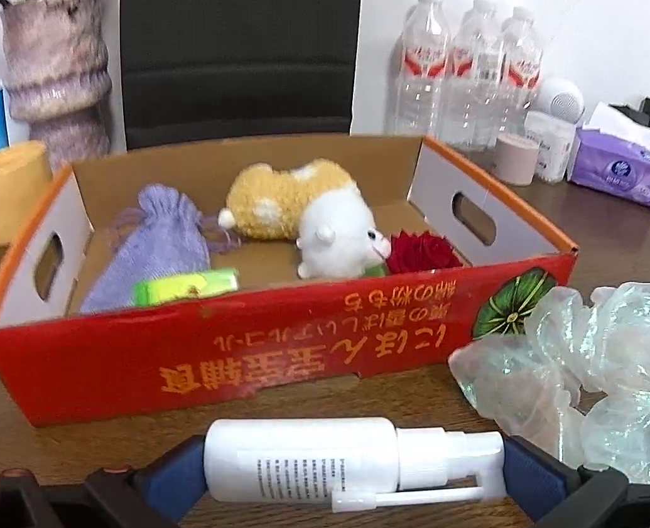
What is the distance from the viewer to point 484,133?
0.63 meters

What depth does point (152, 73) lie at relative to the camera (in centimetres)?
45.1

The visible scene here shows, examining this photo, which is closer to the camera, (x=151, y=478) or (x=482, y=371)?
(x=151, y=478)

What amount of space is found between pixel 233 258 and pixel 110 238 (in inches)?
4.82

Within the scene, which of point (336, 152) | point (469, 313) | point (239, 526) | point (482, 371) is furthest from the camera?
point (336, 152)

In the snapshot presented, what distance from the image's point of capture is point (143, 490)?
94 millimetres

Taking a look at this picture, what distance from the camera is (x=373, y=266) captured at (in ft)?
1.06

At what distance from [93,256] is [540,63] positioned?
0.60 m

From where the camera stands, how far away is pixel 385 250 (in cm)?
32.6

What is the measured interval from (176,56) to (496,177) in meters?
0.40

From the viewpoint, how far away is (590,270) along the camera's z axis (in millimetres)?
374

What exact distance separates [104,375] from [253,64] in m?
0.37

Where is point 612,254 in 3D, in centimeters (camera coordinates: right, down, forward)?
(28.4, -1.7, 40.6)

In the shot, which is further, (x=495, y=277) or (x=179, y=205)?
(x=179, y=205)

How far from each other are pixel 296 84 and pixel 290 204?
19.4 centimetres

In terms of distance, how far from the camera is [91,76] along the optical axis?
0.46m

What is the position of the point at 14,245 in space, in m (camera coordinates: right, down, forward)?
(-0.188, -0.018, 0.239)

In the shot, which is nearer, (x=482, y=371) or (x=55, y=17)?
(x=482, y=371)

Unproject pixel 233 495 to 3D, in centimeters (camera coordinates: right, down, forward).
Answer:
(-2.8, 6.7, 12.5)

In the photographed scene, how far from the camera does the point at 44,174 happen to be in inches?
15.95

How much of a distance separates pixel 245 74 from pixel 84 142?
211 mm

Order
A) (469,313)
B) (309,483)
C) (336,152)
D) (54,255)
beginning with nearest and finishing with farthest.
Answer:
(309,483)
(469,313)
(54,255)
(336,152)

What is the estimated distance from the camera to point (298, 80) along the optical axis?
0.48 meters
